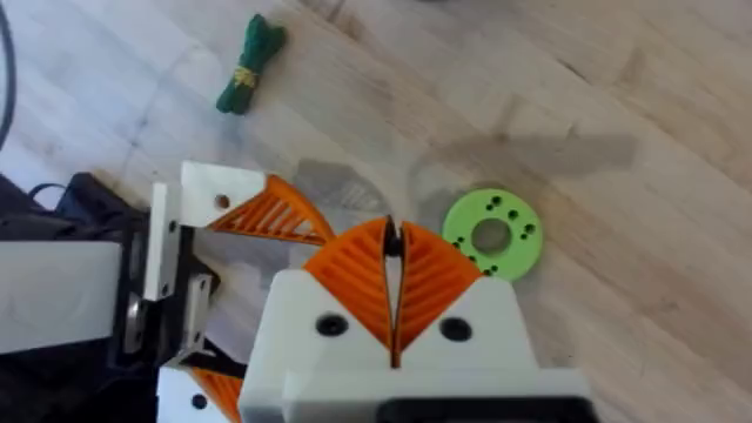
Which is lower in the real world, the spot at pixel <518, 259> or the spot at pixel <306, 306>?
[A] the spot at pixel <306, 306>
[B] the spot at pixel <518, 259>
[B] the spot at pixel <518, 259>
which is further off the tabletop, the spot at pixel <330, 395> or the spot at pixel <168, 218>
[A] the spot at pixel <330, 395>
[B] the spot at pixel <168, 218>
[A] the spot at pixel <330, 395>
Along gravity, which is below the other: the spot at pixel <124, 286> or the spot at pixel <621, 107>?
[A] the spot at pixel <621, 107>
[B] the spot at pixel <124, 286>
[A] the spot at pixel <621, 107>
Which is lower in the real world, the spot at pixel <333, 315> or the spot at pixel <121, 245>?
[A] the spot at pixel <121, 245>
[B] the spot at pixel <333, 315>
[A] the spot at pixel <121, 245>
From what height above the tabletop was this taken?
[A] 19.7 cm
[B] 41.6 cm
[B] 41.6 cm
